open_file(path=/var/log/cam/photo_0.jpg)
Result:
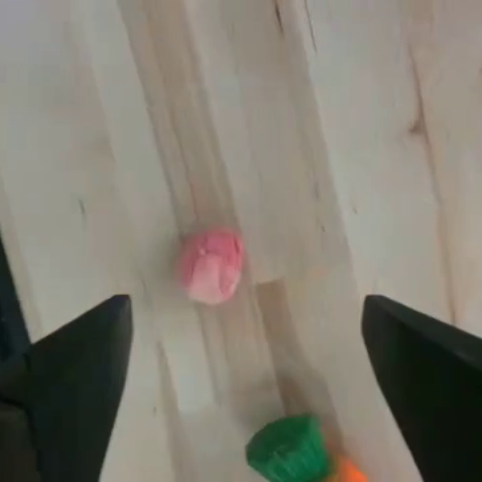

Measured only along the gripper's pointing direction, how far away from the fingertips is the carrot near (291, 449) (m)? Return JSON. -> {"answer_m": 0.029}
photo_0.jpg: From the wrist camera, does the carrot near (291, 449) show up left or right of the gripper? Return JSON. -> {"answer": "right"}
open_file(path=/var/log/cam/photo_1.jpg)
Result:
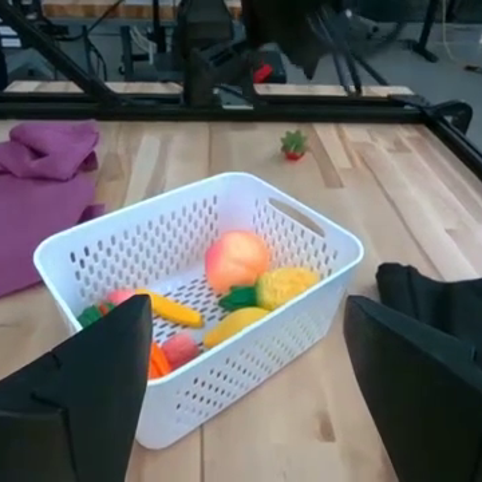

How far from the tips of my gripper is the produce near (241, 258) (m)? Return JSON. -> {"answer_m": 0.246}
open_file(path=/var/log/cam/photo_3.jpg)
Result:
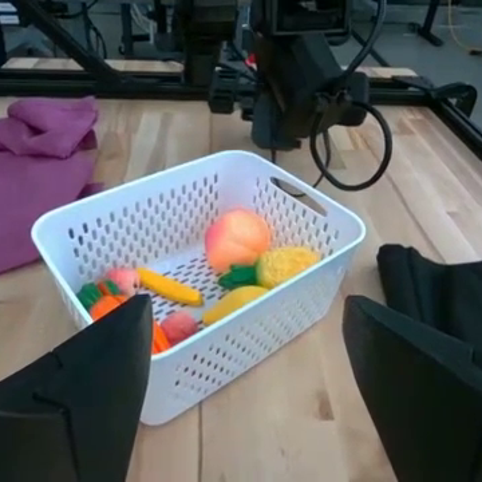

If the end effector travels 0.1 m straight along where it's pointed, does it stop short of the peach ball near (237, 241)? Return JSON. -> {"answer": true}
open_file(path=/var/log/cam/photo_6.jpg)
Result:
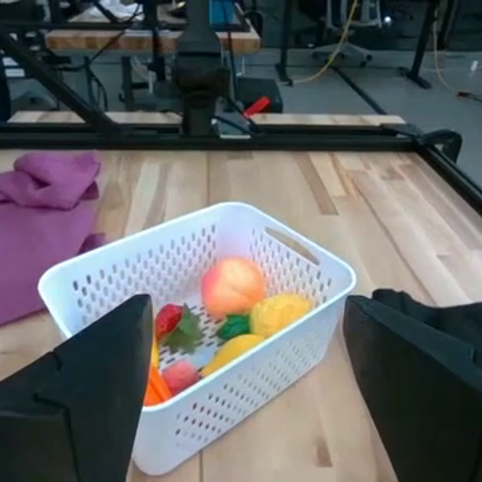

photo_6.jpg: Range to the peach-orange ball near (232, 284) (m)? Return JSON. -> {"answer_m": 0.367}
